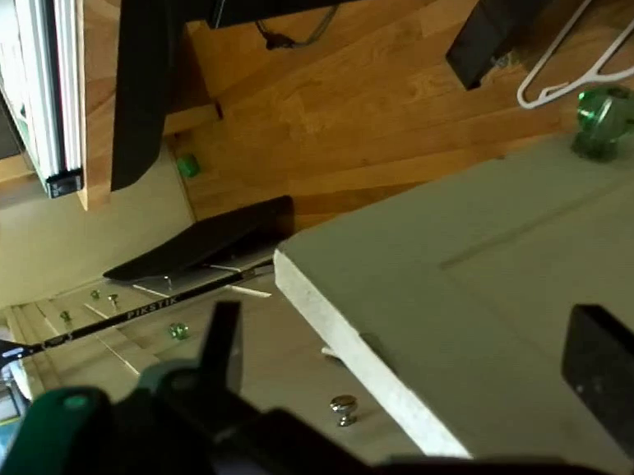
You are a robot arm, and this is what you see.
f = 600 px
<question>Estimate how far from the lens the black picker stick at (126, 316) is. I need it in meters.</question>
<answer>1.695 m</answer>
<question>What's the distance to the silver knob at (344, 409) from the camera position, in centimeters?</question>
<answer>65.6 cm</answer>
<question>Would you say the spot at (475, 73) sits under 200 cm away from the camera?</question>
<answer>yes</answer>
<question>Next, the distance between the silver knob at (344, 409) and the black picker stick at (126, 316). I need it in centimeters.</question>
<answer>118.8 cm</answer>
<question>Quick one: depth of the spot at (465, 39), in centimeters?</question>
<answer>95.1 cm</answer>
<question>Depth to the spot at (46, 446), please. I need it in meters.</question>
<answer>0.093 m</answer>
